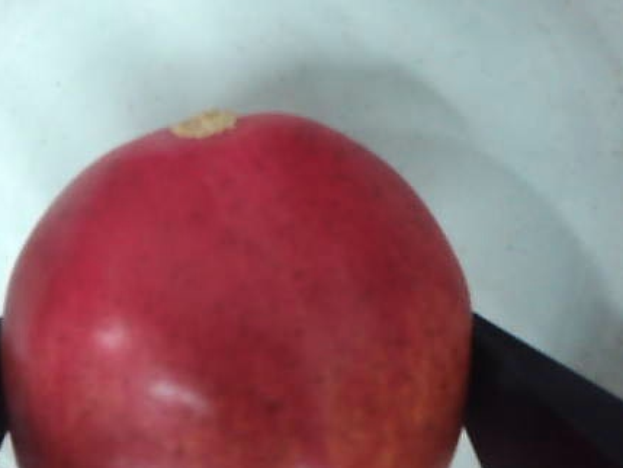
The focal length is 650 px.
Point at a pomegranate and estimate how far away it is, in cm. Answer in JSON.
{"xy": [240, 320], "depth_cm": 8.1}
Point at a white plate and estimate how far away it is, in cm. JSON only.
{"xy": [51, 15], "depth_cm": 15.9}
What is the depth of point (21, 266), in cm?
10.0
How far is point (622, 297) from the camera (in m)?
0.143
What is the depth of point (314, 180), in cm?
9.4
